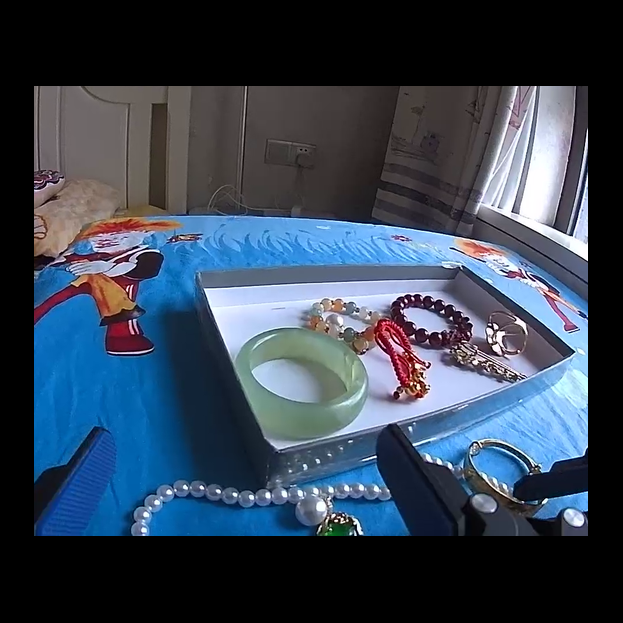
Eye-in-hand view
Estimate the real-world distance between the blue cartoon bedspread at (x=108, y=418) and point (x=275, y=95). Approximately 118.2cm.
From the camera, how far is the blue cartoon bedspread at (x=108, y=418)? Approximately 16.2cm.
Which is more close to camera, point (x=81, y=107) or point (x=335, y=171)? Point (x=81, y=107).
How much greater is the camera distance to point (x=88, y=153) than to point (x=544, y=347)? Approximately 63.3cm.
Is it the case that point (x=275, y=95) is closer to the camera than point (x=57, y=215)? No.
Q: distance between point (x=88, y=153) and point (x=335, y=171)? Approximately 85.5cm.
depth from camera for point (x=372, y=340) Approximately 25.3cm.
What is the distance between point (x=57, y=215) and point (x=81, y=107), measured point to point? Approximately 46.5cm.
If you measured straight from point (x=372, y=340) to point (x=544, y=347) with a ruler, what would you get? Approximately 18.6cm.
